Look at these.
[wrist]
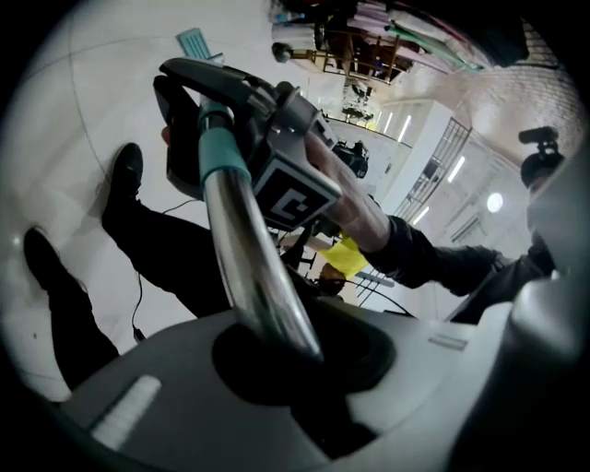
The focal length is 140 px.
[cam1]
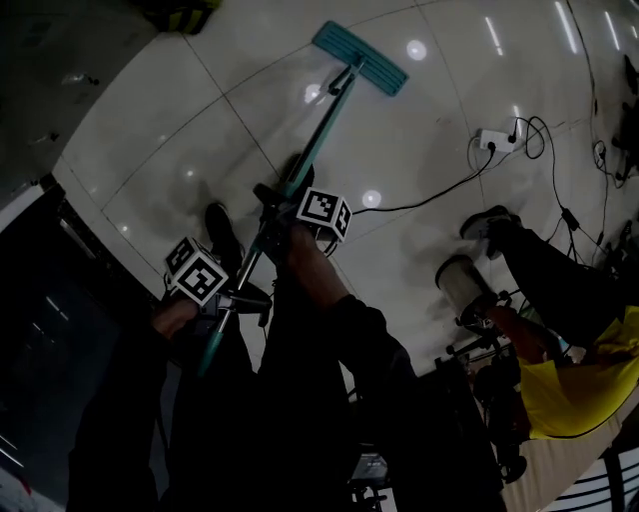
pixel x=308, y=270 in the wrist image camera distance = 1.80 meters.
